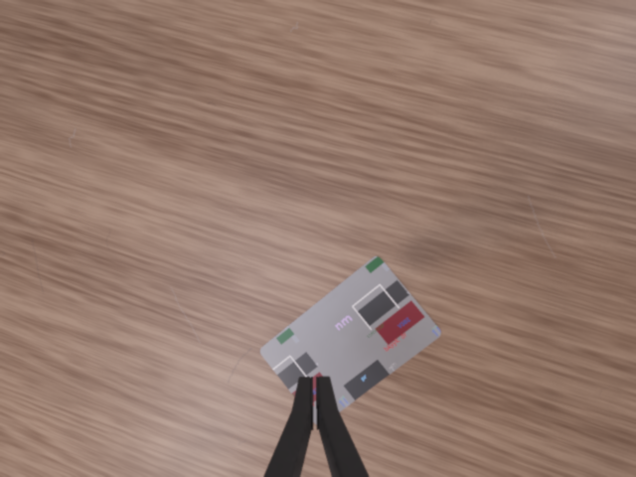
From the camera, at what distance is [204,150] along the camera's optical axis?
231 millimetres

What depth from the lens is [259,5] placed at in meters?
0.23

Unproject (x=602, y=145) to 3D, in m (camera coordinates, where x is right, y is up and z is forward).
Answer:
(0.140, 0.046, 0.200)

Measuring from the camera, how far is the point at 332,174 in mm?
221

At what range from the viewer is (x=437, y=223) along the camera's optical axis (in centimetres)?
21.3

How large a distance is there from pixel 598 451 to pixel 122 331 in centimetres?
26.5

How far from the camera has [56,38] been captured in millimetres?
244

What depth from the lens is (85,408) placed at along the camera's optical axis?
0.25 m

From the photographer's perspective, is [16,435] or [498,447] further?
[16,435]

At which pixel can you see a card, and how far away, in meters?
(353,335), 0.220 meters

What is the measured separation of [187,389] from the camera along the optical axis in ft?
0.77

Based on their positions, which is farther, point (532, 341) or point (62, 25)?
point (62, 25)

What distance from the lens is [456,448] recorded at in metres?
0.21

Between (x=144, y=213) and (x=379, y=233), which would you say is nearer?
(x=379, y=233)

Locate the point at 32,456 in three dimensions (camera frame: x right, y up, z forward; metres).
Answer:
(-0.178, -0.136, 0.252)

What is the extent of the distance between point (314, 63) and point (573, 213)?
0.15m

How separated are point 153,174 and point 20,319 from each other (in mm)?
126

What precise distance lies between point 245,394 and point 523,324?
0.15m
